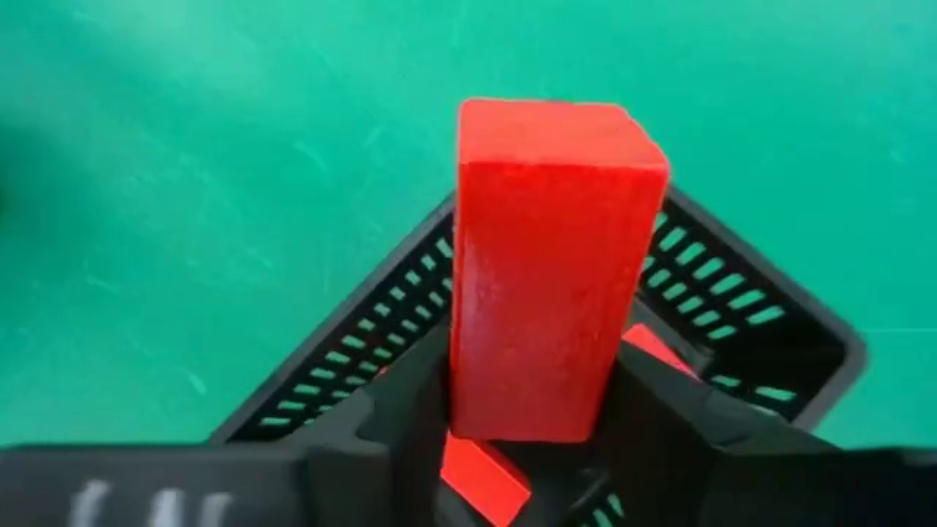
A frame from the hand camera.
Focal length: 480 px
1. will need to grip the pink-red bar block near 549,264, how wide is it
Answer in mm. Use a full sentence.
For the pink-red bar block near 549,264, the width is 28 mm.
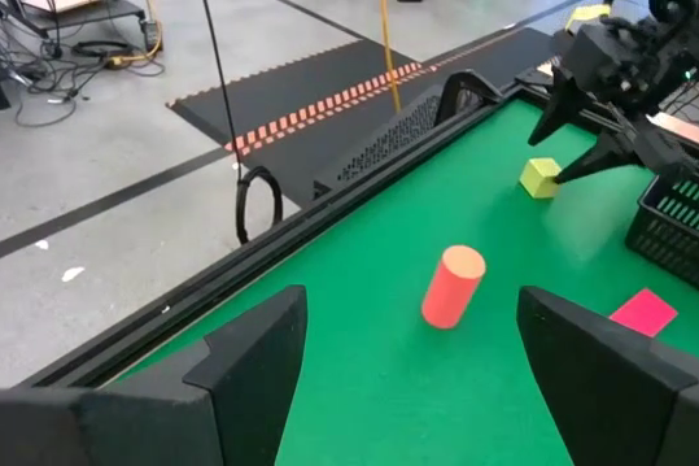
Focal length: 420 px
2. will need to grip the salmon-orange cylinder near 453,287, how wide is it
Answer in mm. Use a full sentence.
For the salmon-orange cylinder near 453,287, the width is 28 mm.
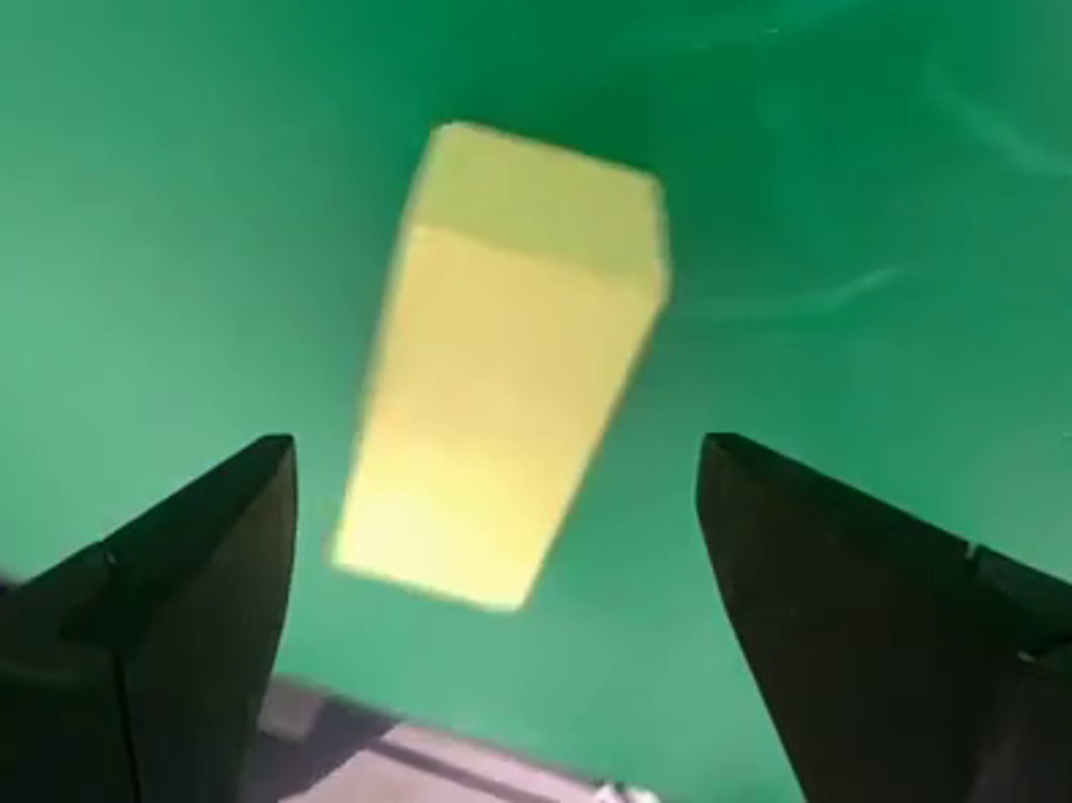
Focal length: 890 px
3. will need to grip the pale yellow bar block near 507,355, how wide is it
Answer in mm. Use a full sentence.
For the pale yellow bar block near 507,355, the width is 32 mm.
